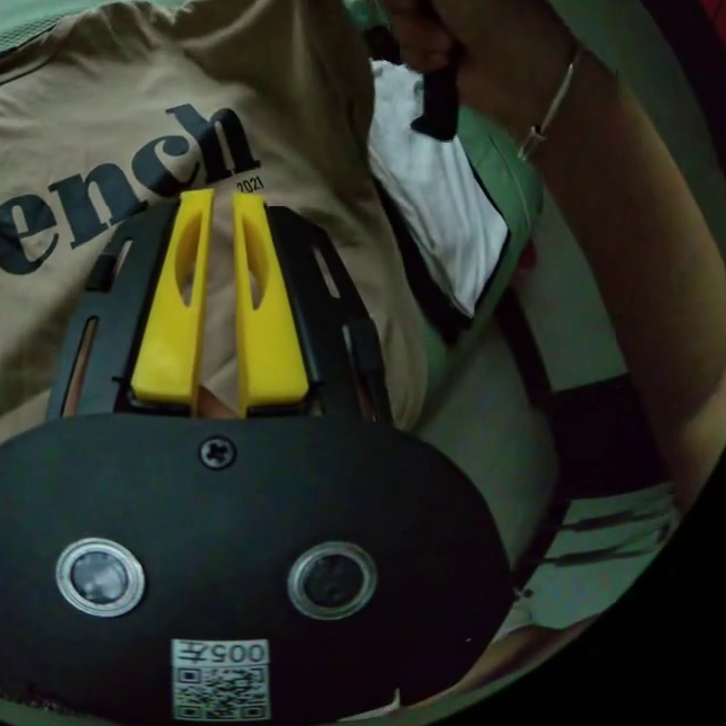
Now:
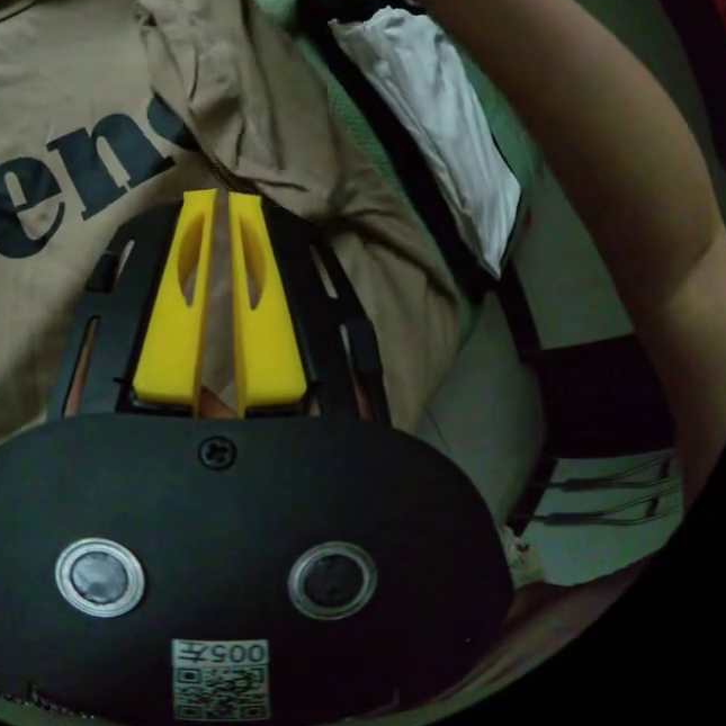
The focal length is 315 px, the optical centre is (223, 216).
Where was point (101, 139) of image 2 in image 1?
[93, 183]
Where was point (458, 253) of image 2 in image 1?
[430, 292]
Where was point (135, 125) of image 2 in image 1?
[122, 173]
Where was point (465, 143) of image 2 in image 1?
[439, 187]
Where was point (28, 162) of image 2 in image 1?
[32, 199]
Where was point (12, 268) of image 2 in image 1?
[12, 282]
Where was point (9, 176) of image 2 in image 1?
[16, 209]
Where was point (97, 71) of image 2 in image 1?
[94, 126]
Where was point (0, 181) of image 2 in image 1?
[8, 213]
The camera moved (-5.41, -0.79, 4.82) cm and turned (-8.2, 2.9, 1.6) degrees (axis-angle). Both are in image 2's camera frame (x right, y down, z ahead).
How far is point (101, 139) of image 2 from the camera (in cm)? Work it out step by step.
In image 1: (93, 183)
Lens distortion: too large to triangulate
Estimated depth ≈ 28.1 cm
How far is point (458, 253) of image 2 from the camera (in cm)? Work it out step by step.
In image 1: (430, 292)
Lens distortion: too large to triangulate
Estimated depth ≈ 39.1 cm
